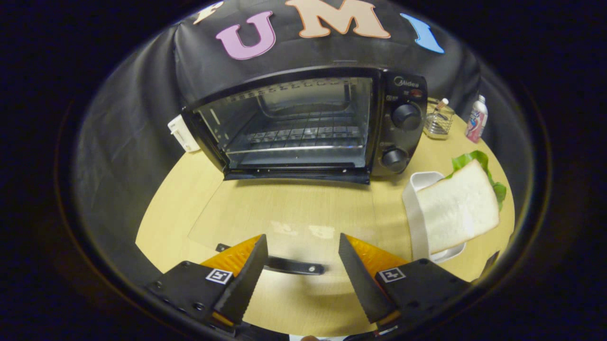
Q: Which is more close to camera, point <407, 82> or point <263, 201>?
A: point <407, 82>
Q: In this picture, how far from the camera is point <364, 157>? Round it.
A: 21 cm
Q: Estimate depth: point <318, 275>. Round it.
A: 17 cm
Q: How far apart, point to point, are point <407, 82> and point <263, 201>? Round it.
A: 28 cm
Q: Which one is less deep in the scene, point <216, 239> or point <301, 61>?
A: point <216, 239>
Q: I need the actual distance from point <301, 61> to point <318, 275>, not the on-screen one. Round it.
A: 75 cm
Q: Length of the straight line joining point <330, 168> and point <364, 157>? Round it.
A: 6 cm
